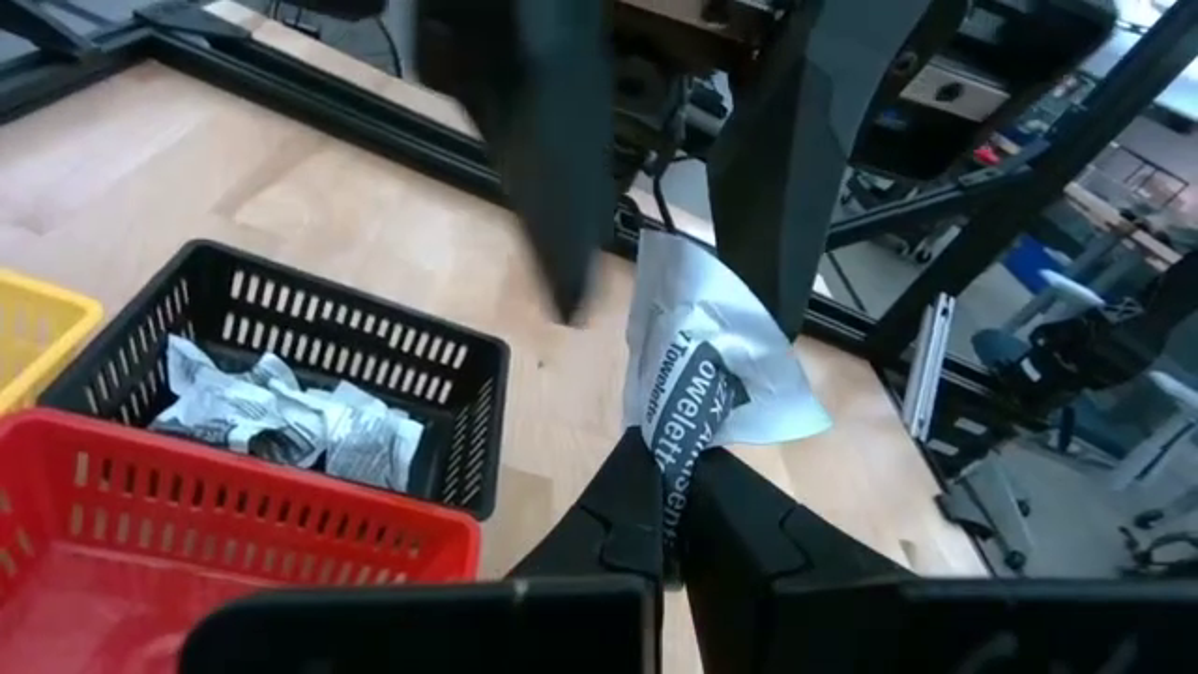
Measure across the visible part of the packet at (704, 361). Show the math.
Actual span ≈ 2.8 cm
Edges: (623, 404), (778, 323)
Apparent span = √((778 - 623)² + (404 - 323)²) = 175 px
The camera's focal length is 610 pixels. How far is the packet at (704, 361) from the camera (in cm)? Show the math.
Distance = focal length · actual span / apparent span = 610 · 2.8 / 175 = 9.8 cm
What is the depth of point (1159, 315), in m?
0.644
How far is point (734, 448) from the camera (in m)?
0.440
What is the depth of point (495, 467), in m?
0.257
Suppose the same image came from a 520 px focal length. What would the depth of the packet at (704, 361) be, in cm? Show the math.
Distance = focal length · actual span / apparent span = 520 · 2.8 / 175 = 8.3 cm
